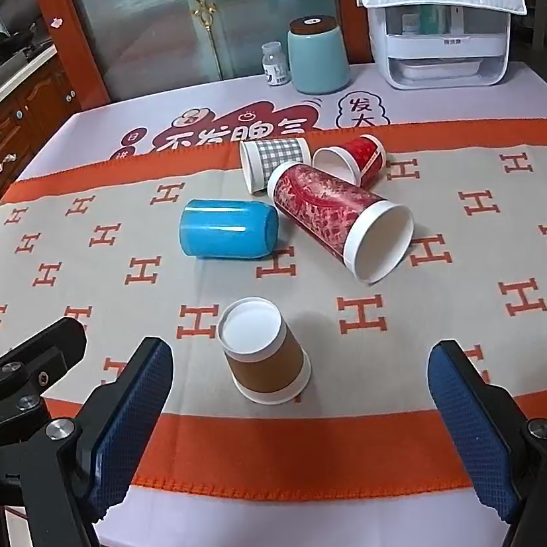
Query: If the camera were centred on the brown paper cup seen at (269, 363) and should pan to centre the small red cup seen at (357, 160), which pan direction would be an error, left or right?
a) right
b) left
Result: b)
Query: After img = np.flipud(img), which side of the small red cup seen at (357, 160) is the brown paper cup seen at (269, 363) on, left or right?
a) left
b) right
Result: a)
